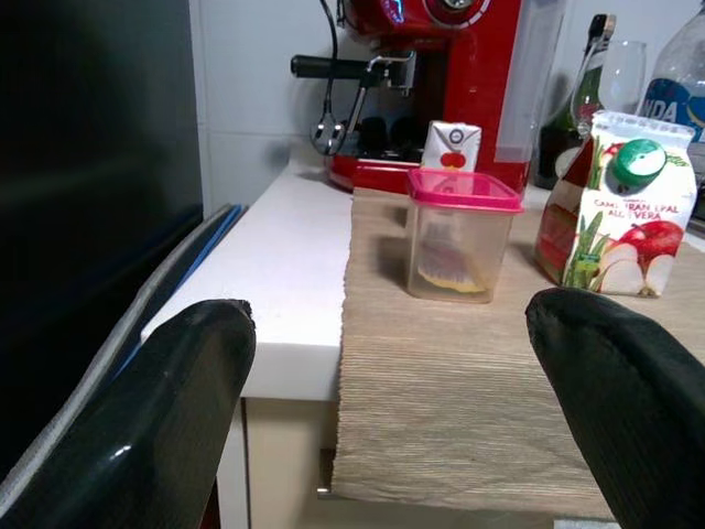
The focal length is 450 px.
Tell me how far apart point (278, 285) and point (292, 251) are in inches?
2.59

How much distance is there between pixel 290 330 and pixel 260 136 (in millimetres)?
594

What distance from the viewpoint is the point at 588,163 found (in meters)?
0.296

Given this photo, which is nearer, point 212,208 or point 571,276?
point 571,276

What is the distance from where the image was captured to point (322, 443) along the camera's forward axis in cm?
25.3

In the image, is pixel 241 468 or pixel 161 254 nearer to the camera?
pixel 241 468

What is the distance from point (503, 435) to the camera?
227mm

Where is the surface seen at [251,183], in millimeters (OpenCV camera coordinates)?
(-183, -144, 786)

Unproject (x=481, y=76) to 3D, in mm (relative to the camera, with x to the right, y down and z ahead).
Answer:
(142, -214, 504)

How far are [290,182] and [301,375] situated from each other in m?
0.420

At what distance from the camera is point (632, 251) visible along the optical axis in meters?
0.290

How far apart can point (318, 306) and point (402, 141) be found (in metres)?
0.453

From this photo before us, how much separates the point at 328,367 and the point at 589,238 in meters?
0.193

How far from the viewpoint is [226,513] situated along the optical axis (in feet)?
0.924

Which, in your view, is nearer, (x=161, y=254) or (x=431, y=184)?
(x=431, y=184)

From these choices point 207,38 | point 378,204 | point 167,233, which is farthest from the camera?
point 207,38

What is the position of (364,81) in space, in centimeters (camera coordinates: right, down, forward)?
(0.9, -21.7, 52.4)

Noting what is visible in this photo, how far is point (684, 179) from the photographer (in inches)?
11.25

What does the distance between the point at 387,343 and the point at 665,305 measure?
19.8cm

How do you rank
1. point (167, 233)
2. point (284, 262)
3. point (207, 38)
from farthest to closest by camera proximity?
point (207, 38) > point (167, 233) > point (284, 262)

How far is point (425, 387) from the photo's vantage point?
8.70 inches

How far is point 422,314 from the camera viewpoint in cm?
26.1

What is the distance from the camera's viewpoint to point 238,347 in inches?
3.64
